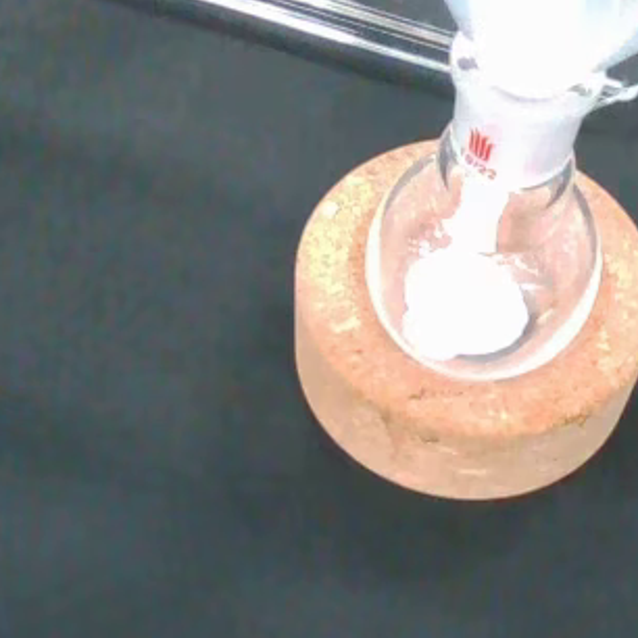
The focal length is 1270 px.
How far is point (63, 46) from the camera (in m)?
0.327
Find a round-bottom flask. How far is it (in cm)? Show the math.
Location: (484, 278)
Edges: (394, 187), (599, 250)
Span in pixels = sqrt((599 - 394)^2 + (250 - 187)^2) = 214 px
True span: about 4.4 cm
Depth = focal length * true span / span in pixels = 1270 * 4.4 / 214 = 26.1 cm
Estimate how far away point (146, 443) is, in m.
0.277
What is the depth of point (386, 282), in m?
0.262
